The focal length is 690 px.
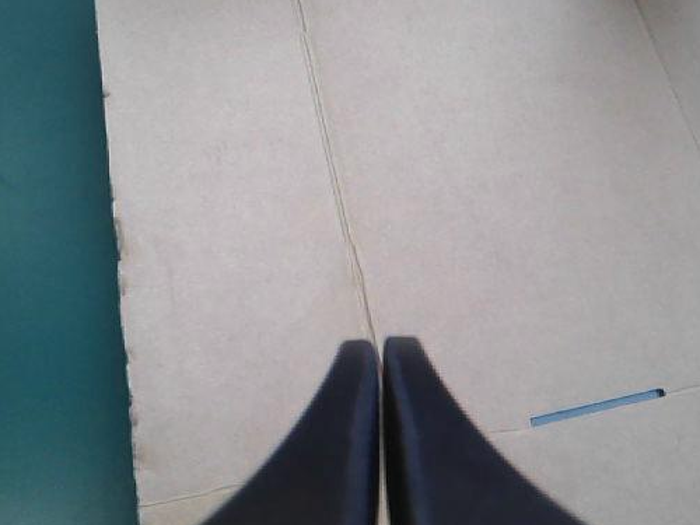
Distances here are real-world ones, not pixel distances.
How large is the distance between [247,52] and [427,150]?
0.106 m

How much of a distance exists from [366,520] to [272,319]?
237 millimetres

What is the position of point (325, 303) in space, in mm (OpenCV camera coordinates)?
(-11, 18, 307)

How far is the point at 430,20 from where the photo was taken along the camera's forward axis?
357 millimetres

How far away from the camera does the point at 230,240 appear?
1.037 feet

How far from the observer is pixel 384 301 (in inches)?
12.14

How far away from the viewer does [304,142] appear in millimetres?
333

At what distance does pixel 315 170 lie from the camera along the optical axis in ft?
1.076

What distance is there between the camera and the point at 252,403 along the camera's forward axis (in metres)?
0.292

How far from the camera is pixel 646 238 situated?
0.318 m

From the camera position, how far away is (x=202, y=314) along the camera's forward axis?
0.999 feet

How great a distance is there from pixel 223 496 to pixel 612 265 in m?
0.193

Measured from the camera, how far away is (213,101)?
1.113 ft

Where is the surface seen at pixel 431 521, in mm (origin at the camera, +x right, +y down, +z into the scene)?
(8, 25, 69)

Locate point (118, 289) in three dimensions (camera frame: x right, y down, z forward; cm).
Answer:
(-10.1, 1.1, 31.1)

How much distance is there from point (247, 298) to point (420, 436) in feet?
0.747

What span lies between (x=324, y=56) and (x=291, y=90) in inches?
1.04

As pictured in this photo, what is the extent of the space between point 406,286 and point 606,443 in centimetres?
10.4
